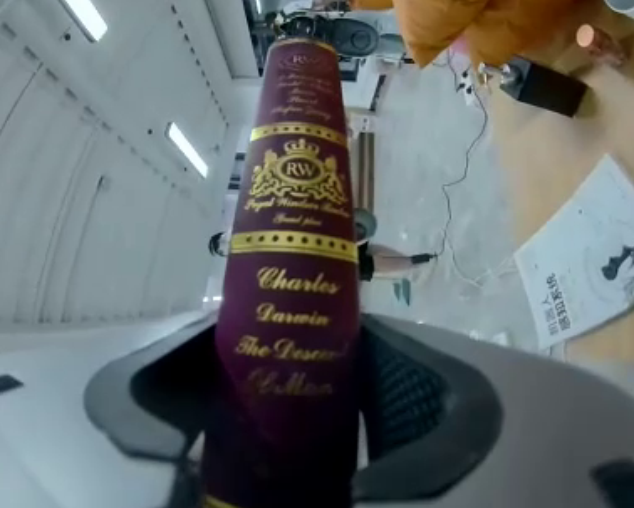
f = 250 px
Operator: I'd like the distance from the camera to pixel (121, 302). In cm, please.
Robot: 246 centimeters
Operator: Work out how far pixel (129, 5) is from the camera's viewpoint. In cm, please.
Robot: 137 centimeters
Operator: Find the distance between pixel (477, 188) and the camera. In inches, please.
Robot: 50 inches
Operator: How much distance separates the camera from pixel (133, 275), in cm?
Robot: 262 centimeters
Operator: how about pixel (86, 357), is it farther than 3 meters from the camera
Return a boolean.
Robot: False
